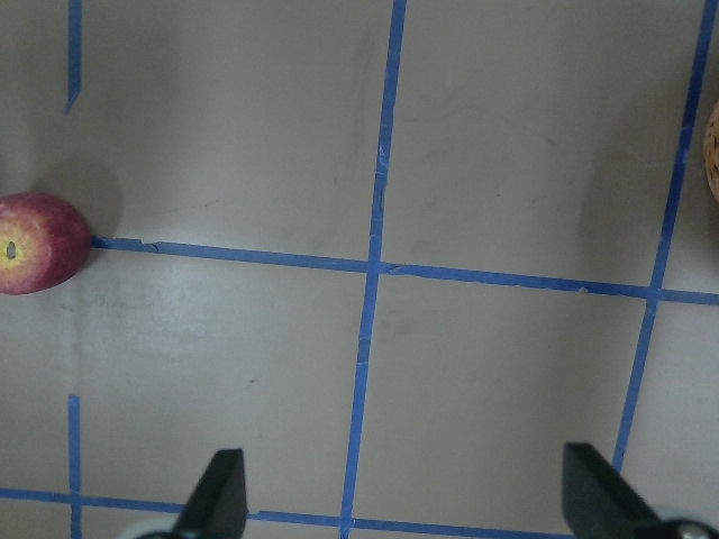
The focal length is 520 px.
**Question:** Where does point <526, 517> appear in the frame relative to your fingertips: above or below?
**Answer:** below

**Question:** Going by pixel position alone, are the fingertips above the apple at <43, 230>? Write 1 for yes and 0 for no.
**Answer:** 0

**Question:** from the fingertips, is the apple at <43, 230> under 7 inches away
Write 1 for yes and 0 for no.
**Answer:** 0

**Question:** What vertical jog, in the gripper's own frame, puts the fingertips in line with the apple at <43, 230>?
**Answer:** up by 2.4 inches

